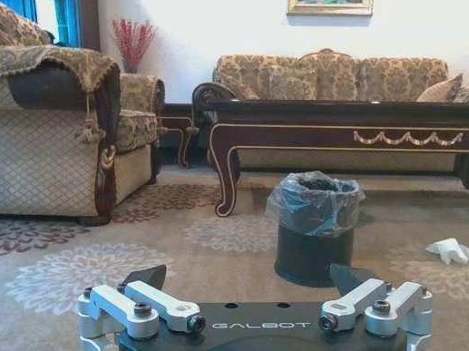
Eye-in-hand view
A ruler laid along the trash bin at x=313, y=205 would read about 34cm.
The width across the trash bin at x=313, y=205 works out to 20cm.
Looking through the camera, the trash bin at x=313, y=205 is about 92cm away.
